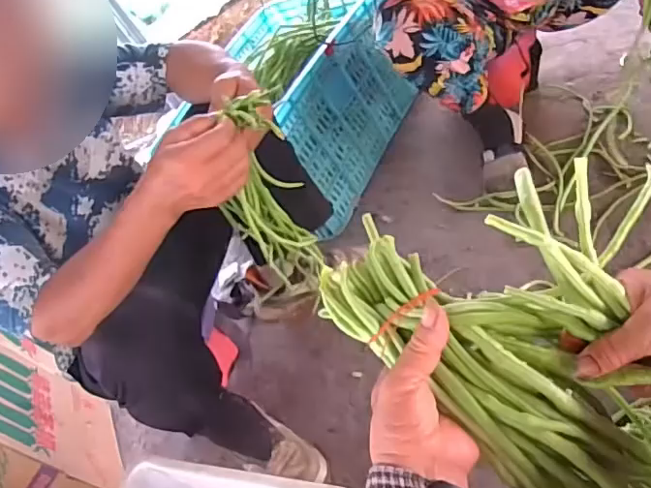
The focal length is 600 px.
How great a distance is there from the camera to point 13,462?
1.01 m

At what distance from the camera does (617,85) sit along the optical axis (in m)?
1.12

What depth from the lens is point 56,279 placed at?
695mm

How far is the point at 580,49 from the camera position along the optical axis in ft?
4.13

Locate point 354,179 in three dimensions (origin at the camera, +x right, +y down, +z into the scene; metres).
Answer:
(0.059, -0.142, 1.315)

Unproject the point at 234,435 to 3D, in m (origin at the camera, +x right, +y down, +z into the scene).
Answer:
(-0.142, 0.275, 0.850)

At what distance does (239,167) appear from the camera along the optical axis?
636 mm

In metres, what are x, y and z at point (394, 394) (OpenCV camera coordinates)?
(0.039, 0.087, 0.336)

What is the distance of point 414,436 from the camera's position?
326 mm

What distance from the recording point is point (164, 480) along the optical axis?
31.02 inches

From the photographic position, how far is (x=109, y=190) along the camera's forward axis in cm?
90.0

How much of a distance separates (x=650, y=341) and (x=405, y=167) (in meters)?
1.00

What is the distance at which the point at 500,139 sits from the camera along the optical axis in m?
1.12
